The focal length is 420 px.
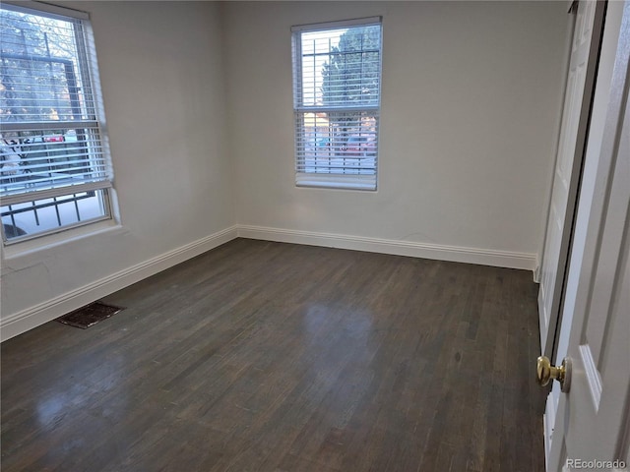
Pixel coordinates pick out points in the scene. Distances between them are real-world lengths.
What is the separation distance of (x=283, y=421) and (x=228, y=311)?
128 cm

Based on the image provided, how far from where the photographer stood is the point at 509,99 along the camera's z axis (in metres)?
3.59

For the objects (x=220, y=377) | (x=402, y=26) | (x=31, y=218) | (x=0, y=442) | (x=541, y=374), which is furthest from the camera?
(x=402, y=26)

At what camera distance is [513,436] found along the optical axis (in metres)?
1.87

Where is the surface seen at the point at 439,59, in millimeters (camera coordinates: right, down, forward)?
(1106, -1570, 3725)

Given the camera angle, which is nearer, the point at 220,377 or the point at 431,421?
the point at 431,421

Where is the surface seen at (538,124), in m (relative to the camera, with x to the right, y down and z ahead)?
(1.90, -0.95, 3.55)

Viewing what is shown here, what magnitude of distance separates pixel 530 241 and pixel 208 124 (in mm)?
3348

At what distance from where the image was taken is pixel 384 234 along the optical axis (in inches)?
171

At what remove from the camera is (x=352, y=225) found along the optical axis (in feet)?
14.7

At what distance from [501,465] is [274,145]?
366 centimetres

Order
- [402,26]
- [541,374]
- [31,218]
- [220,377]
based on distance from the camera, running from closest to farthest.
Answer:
[541,374] < [220,377] < [31,218] < [402,26]

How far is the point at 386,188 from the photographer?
13.8 feet

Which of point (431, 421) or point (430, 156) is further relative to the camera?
point (430, 156)

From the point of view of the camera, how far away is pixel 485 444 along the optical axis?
1.83m

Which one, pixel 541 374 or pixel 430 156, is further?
pixel 430 156

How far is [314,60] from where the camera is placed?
4215 millimetres

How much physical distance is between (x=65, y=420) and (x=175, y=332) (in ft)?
2.92

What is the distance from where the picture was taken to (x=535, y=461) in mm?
1732

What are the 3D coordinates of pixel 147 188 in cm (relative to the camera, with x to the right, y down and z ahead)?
(-149, -42, 371)

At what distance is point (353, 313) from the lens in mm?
3066

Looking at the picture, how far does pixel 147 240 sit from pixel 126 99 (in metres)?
1.20

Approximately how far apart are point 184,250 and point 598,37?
3.63 meters
